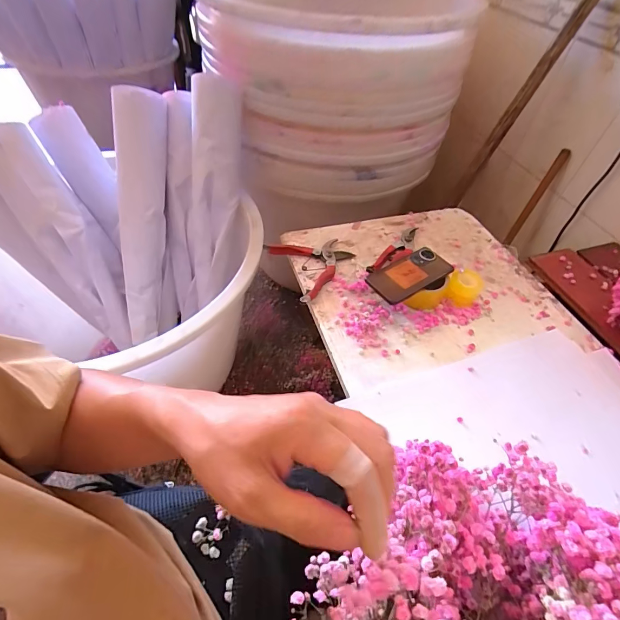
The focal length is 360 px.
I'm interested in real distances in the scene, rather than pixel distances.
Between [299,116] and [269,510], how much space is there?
0.874 metres

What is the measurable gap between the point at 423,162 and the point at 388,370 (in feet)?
2.235

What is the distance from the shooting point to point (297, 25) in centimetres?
70.4

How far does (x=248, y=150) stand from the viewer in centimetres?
92.7

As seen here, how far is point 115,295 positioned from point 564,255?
1099 mm

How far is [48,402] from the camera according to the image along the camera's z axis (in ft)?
0.946

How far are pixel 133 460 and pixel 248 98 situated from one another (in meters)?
0.817

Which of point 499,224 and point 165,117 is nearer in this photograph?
point 165,117

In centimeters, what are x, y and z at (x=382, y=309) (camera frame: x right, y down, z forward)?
(12.9, -0.2, 64.2)

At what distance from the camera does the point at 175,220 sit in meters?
0.966

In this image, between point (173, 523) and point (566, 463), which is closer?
point (173, 523)

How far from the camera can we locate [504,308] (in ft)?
2.249

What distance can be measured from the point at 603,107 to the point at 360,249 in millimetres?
705

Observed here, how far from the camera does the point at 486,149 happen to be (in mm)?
988

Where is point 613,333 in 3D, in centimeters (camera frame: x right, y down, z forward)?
(58.3, 4.5, 68.7)

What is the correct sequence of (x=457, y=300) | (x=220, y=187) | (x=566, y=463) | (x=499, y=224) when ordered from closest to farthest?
(x=566, y=463)
(x=457, y=300)
(x=220, y=187)
(x=499, y=224)

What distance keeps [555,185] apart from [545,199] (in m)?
0.044

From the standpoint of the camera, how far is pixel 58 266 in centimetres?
87.4

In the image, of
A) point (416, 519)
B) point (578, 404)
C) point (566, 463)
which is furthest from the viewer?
point (578, 404)

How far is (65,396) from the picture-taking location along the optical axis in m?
0.299

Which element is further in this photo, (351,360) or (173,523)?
(351,360)

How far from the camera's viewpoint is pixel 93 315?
951mm

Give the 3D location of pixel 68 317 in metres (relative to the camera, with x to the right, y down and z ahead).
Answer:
(-0.651, 0.019, 0.971)
